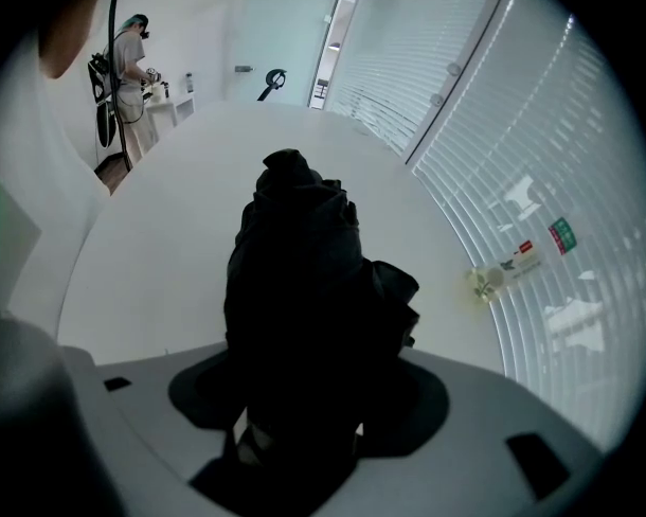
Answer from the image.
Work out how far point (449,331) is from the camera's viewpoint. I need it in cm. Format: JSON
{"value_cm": 15.9}

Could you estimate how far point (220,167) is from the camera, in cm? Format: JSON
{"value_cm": 18.2}

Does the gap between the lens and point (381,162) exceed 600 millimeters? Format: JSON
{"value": false}

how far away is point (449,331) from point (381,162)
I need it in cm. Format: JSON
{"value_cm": 34.9}

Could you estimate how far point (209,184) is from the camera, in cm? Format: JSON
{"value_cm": 16.2}

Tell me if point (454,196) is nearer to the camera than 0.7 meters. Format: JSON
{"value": true}

